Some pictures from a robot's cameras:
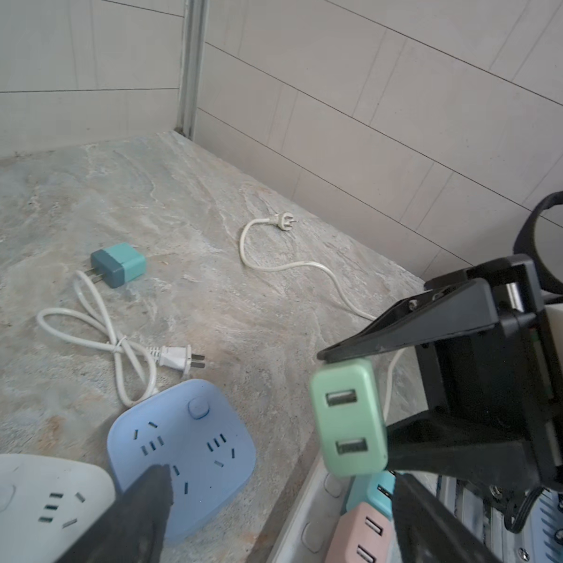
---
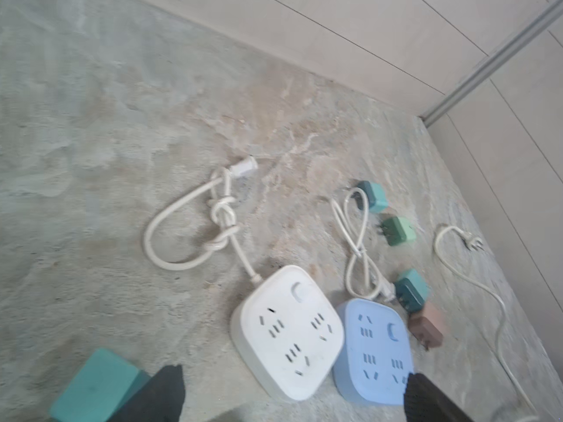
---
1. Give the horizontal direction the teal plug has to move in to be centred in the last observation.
Left.
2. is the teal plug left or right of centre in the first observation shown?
Left.
